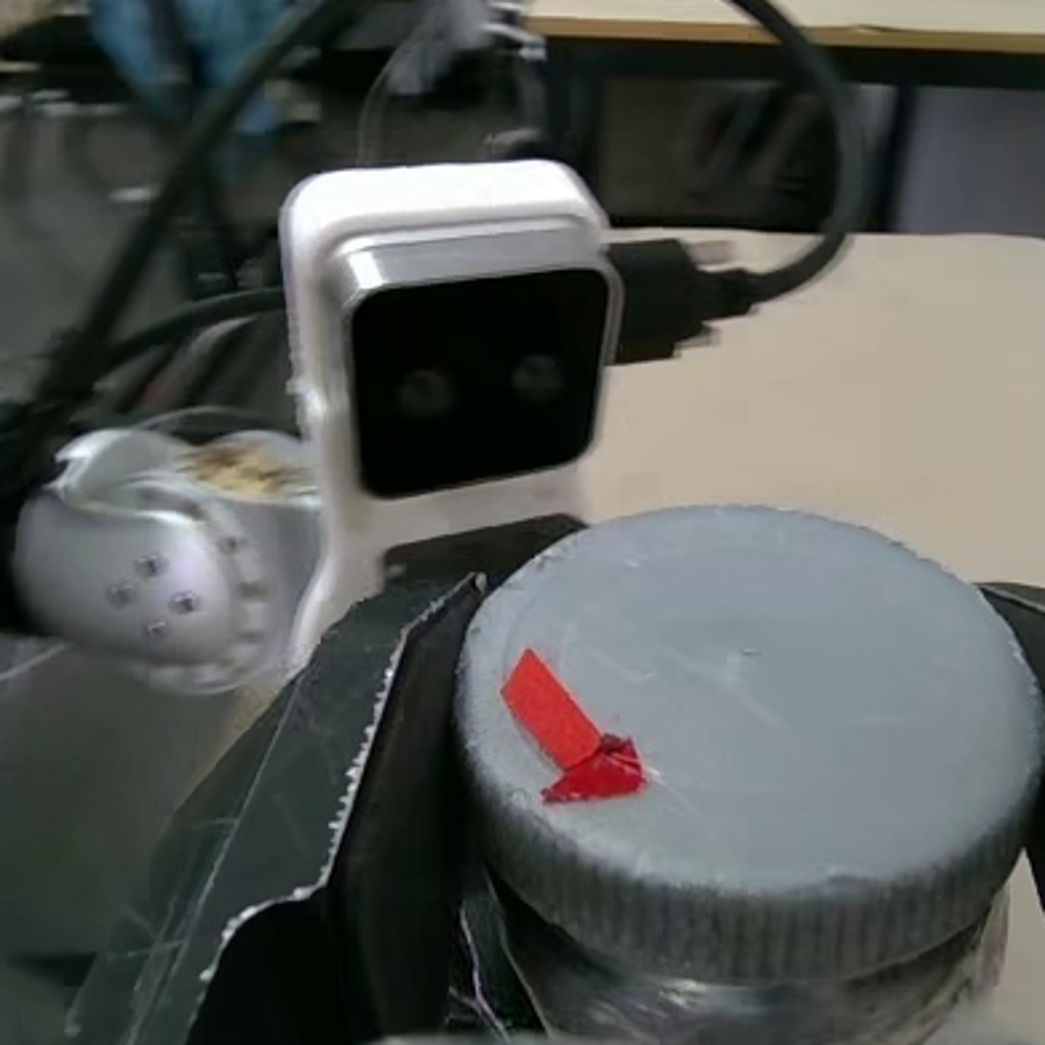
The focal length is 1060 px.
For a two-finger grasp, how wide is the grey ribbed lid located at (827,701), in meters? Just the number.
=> 0.044
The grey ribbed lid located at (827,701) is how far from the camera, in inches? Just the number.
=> 3.2
